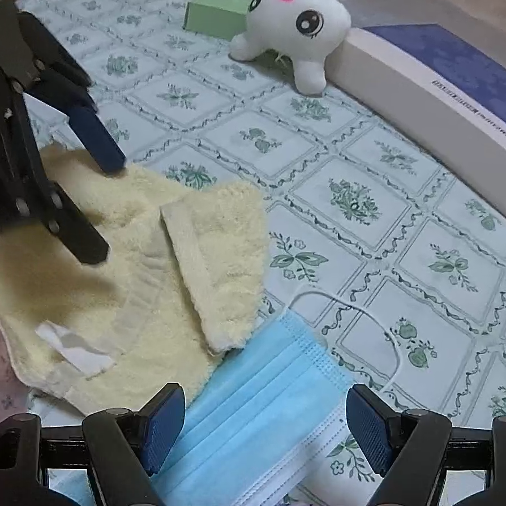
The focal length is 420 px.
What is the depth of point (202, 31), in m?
0.476
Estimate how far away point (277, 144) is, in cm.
36.6
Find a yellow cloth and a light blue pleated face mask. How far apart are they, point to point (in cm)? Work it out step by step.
Yellow cloth: at (174, 296), depth ~ 25.6 cm
Light blue pleated face mask: at (265, 414), depth ~ 23.1 cm
Offset across the image ~ 8.6 cm
Depth offset = 25.6 - 23.1 = 2.5 cm
Total distance = sqrt(offset across the image**2 + depth offset**2) = sqrt(8.6**2 + 2.5**2) = 9.0 cm
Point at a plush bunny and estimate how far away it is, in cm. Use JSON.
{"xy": [299, 18], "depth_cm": 36.7}
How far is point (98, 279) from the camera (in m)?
0.248
